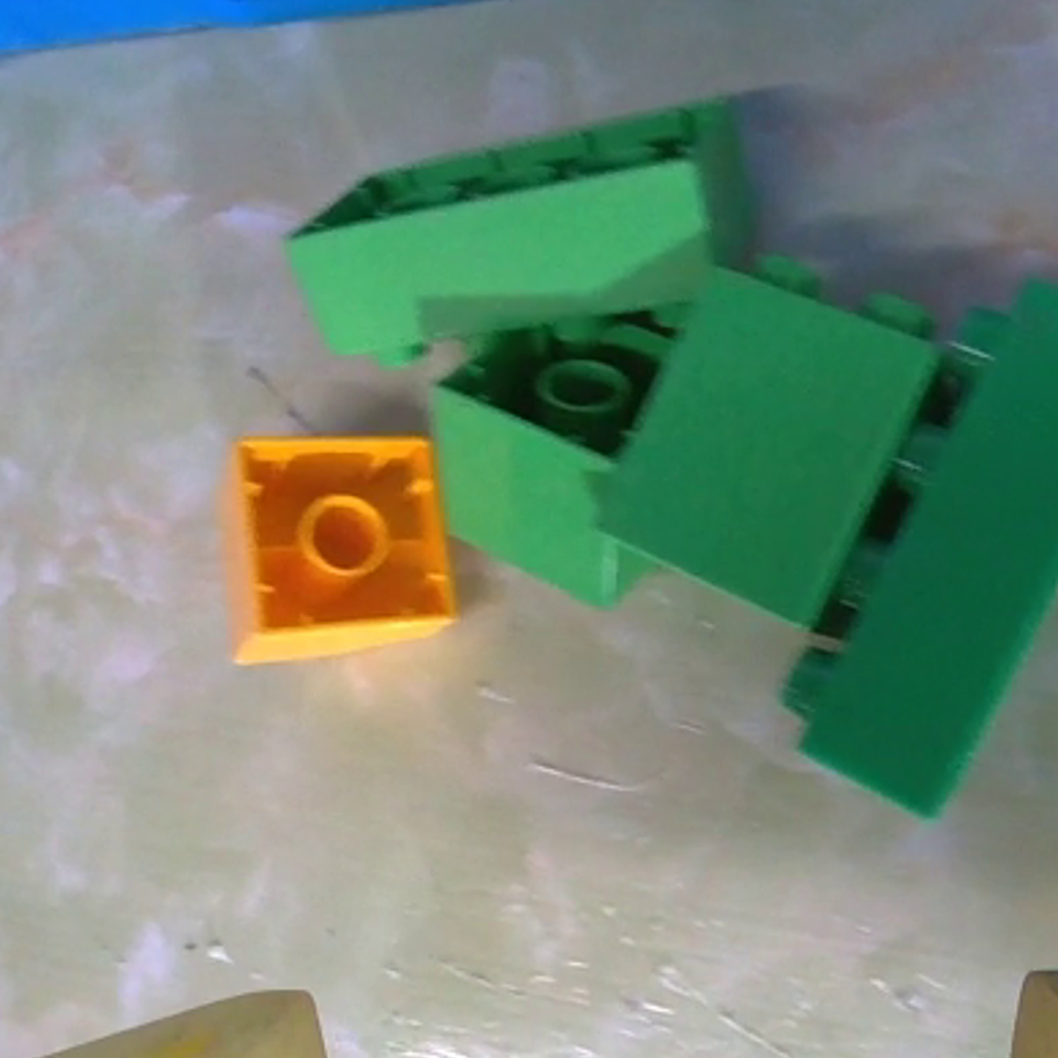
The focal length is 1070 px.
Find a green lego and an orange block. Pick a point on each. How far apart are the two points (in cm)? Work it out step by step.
Green lego: at (606, 219), depth ~ 14.2 cm
Orange block: at (334, 527), depth ~ 17.2 cm
Gap across the image ~ 6.0 cm
Depth gap = 17.2 - 14.2 = 3.0 cm
Total distance = sqrt(gap across the image**2 + depth gap**2) = sqrt(6.0**2 + 3.0**2) = 6.7 cm
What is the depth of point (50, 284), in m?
0.220
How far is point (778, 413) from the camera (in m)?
0.134
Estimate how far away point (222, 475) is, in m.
0.202
